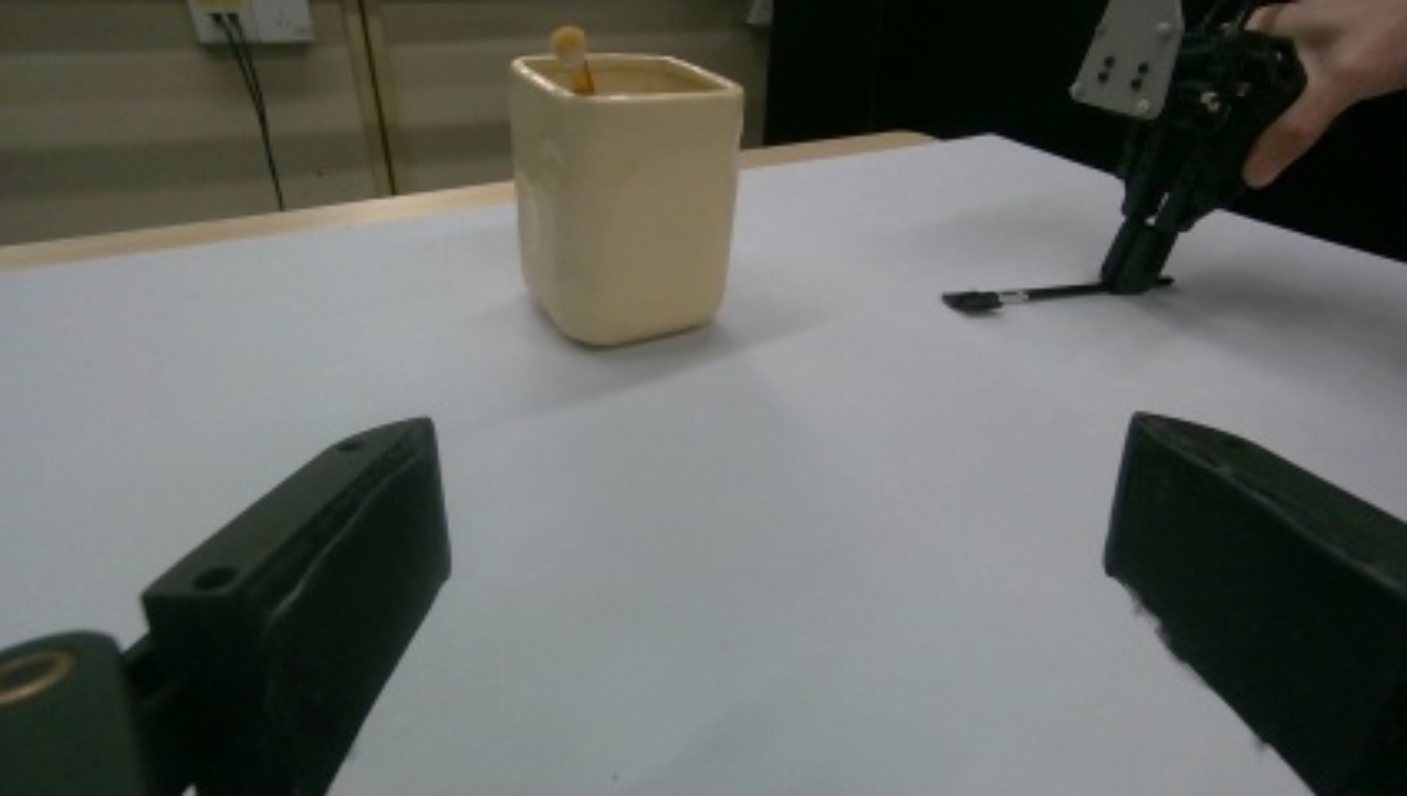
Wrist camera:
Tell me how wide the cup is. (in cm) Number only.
9.5

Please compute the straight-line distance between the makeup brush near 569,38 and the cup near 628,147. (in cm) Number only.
4.4

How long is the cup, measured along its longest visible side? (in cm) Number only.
13.5

